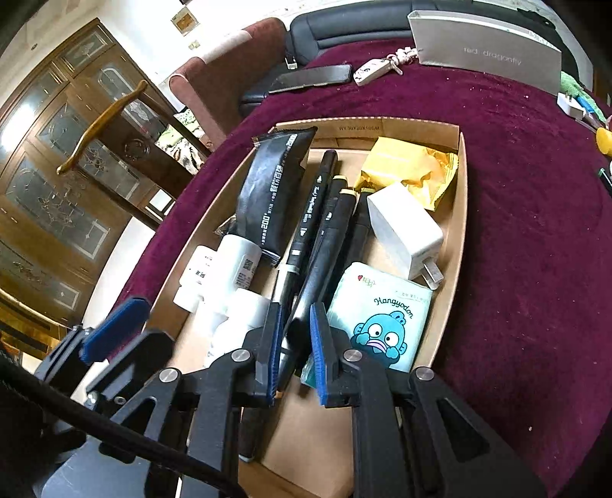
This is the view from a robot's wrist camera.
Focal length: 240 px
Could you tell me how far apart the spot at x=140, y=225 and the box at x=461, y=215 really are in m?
The real-world distance between the spot at x=140, y=225 and the box at x=461, y=215 is approximately 2.513 m.
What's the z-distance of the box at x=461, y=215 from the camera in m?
The distance from the camera to the box at x=461, y=215 is 0.115 m.
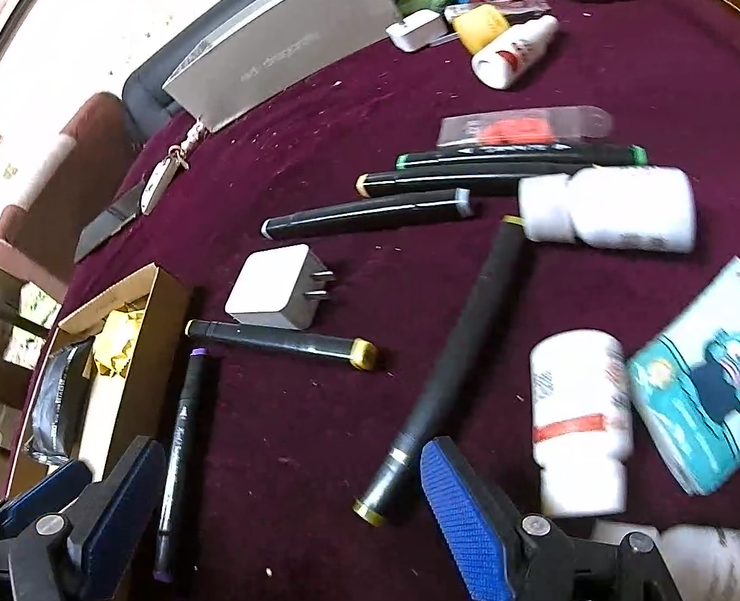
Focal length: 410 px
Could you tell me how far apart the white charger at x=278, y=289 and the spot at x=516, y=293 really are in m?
The real-world distance between the white charger at x=278, y=289 and the spot at x=516, y=293 is approximately 0.120 m.
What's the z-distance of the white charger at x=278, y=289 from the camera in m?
The distance from the camera to the white charger at x=278, y=289 is 0.211 m.
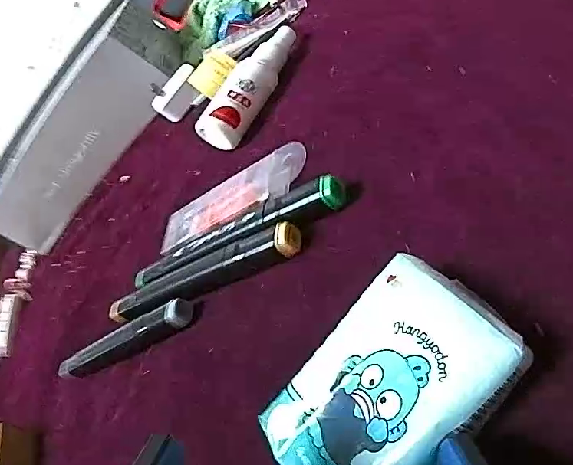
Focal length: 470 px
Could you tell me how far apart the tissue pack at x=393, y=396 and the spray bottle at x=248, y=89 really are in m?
The real-world distance between the tissue pack at x=393, y=396 and the spray bottle at x=248, y=89 is approximately 0.225 m.
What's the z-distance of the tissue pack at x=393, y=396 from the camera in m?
The distance from the camera to the tissue pack at x=393, y=396 is 0.114 m.
